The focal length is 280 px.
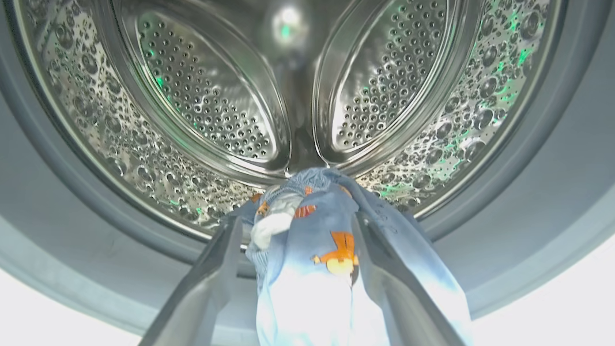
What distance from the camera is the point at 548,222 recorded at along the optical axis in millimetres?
163

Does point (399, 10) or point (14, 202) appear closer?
point (14, 202)

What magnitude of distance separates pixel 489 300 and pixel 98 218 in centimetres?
24.6

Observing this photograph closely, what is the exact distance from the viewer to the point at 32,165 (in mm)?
138

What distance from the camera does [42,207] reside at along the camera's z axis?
0.445 ft

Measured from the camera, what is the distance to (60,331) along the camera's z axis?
0.16 m

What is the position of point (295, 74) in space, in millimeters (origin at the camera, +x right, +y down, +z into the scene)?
(-19, -152, 444)

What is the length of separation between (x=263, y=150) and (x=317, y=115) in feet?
0.39

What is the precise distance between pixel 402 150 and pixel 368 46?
16.8 centimetres

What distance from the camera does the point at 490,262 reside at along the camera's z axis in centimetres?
17.9

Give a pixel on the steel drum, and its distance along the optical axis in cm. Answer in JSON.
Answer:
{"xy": [210, 101], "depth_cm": 47.5}

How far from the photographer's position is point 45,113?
0.16 m

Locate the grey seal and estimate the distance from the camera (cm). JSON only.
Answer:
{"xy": [527, 210], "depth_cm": 17.5}

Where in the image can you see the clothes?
(320, 268)

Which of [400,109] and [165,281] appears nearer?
[165,281]

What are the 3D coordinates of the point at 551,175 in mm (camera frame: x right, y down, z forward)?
(141, 2, 168)

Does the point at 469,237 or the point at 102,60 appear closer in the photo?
the point at 469,237

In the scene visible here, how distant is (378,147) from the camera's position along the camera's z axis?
0.52 m

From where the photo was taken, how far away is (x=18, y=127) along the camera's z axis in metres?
0.13

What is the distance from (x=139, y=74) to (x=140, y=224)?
347 mm
